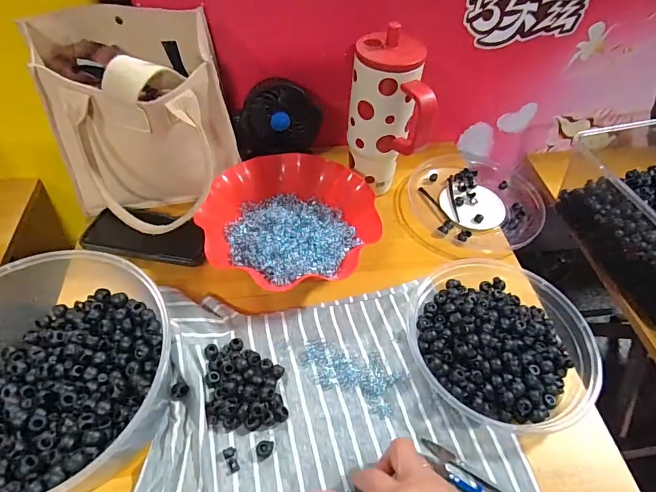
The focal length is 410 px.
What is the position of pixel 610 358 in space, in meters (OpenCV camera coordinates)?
(0.752, 0.301, 1.101)

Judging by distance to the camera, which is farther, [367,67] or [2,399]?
[367,67]

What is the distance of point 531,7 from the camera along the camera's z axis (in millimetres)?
585

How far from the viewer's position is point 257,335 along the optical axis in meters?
0.476

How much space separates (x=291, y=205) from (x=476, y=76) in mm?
362

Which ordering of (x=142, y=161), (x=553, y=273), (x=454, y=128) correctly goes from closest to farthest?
(x=142, y=161), (x=454, y=128), (x=553, y=273)

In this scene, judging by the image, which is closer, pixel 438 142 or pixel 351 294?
pixel 351 294

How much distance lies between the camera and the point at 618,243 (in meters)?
0.570

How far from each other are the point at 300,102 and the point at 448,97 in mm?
260

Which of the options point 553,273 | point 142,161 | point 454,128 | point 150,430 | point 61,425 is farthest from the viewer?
point 553,273

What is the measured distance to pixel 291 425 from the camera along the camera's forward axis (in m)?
0.416

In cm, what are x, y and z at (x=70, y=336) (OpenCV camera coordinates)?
(-26.3, 9.3, 42.3)

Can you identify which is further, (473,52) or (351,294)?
(473,52)

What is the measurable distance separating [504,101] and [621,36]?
0.181 m

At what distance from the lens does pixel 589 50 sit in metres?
0.639

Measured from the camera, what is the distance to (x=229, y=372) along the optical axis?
44.2cm

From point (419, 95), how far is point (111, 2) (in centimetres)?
40.9

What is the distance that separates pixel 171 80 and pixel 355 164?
271mm

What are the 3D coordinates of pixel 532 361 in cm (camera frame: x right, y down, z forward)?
(22.0, 12.5, 44.6)

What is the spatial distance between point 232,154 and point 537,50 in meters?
0.491

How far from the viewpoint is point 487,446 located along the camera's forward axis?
0.414 m

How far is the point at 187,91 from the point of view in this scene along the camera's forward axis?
0.435 metres

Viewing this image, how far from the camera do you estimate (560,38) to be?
0.624m
